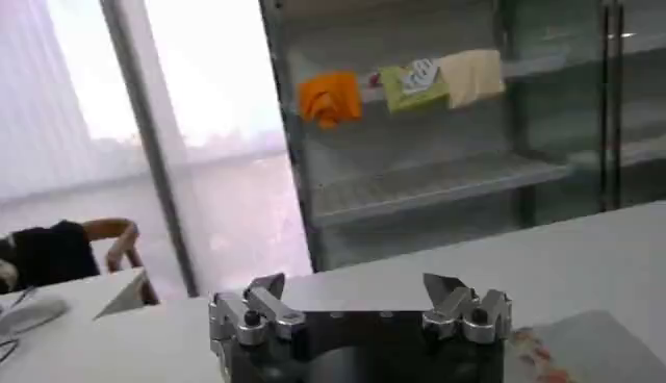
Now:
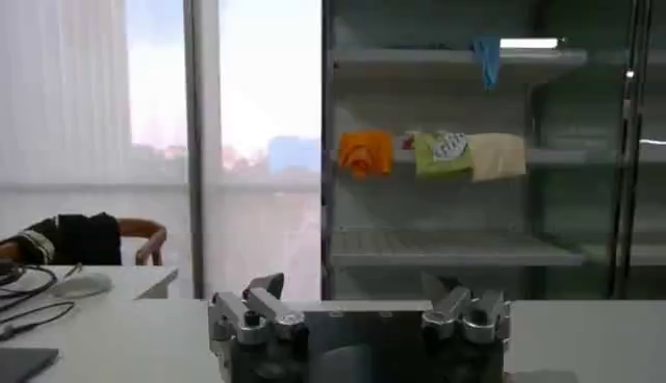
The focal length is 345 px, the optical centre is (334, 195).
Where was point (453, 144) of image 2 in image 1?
[423, 71]
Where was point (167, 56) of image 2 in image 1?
[85, 30]
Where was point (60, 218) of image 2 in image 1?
[15, 235]
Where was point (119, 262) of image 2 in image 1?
[92, 271]
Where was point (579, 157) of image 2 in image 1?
[557, 62]
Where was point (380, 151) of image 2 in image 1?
[346, 94]
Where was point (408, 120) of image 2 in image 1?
[370, 55]
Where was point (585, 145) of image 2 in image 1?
[562, 46]
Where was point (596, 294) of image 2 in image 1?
[589, 201]
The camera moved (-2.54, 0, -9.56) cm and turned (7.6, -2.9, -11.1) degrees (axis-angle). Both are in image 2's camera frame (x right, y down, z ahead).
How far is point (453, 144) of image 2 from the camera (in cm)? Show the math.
Same point in image 1: (423, 71)
Lens distortion: small
Without the rotation = (423, 71) rotated by (-7.6, 2.9, 11.1) degrees = (456, 139)
Parallax in y = 139 - 144 = -5 px, too small to triangulate
Depth by eye ≈ 117.5 cm
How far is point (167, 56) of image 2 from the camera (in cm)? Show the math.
Same point in image 1: (85, 30)
Lens distortion: small
Without the rotation = (85, 30) rotated by (-7.6, 2.9, 11.1) degrees = (152, 49)
Parallax in x = 152 - 167 = -15 px
Pixels from centre = 152 - 334 = -182 px
Depth = (focal length * move right - pixels from centre * move ahead) / parallax = (345 * (-2.54) - (-182) * (-9.56)) / (-15) = (-876.3 - 1739.92) / (-15) = -2616.22 / (-15) = 174.4 cm
